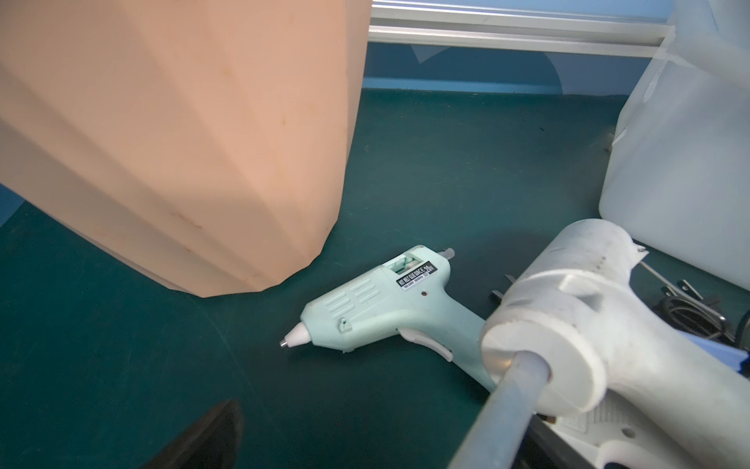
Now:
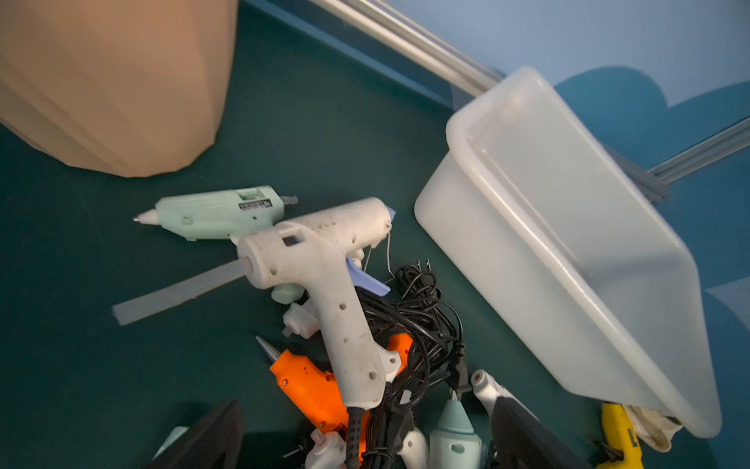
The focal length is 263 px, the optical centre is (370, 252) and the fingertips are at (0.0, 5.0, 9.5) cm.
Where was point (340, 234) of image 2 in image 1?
[620, 272]
